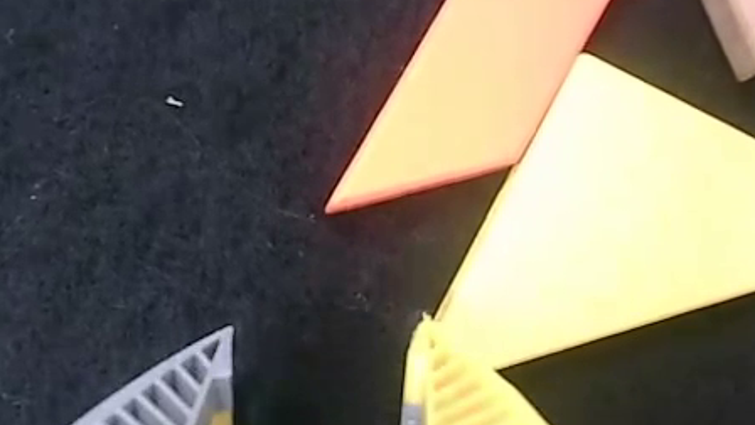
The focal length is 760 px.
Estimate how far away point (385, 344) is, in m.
0.139
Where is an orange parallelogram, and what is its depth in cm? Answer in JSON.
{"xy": [467, 105], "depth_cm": 13.8}
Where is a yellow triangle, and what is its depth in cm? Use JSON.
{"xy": [639, 215], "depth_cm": 13.4}
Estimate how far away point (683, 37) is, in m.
0.144
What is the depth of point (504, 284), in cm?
13.4
